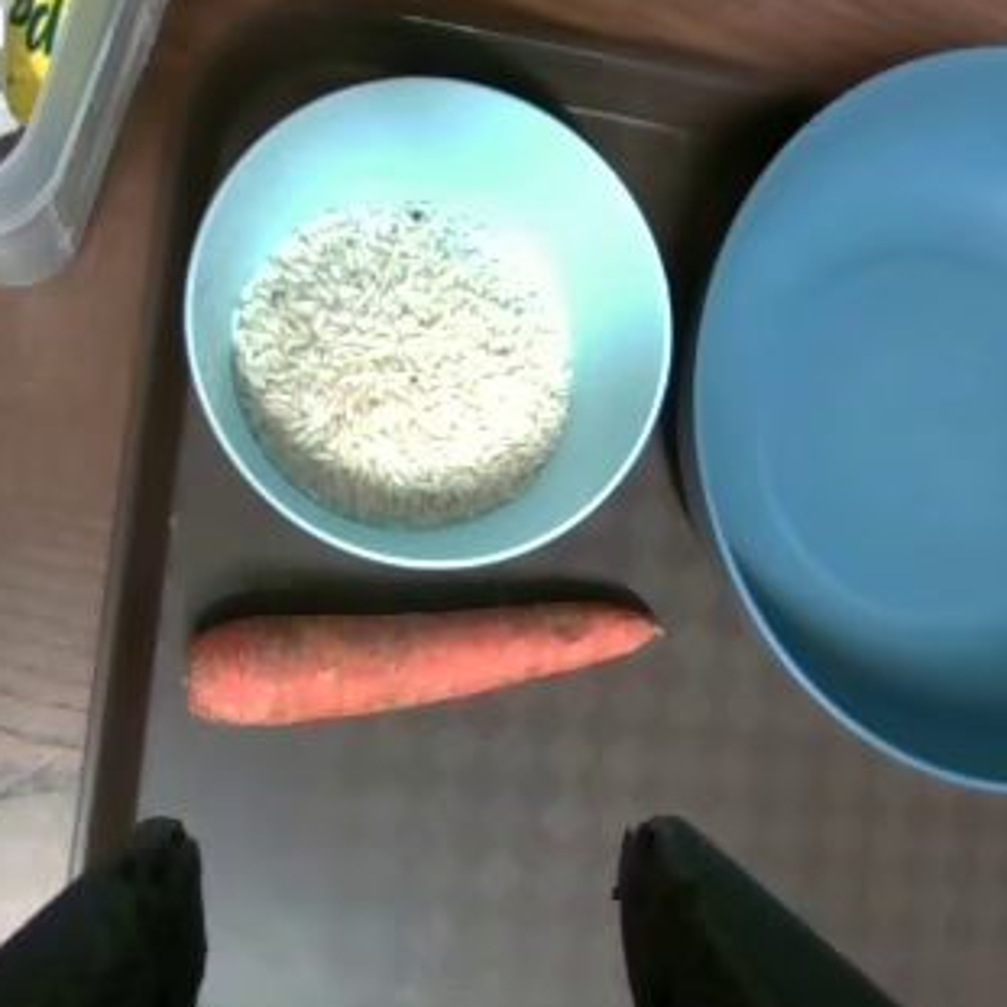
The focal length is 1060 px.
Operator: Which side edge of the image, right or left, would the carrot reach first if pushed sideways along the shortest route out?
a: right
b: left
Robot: b
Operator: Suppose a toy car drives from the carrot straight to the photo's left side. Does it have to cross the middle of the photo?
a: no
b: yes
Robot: a
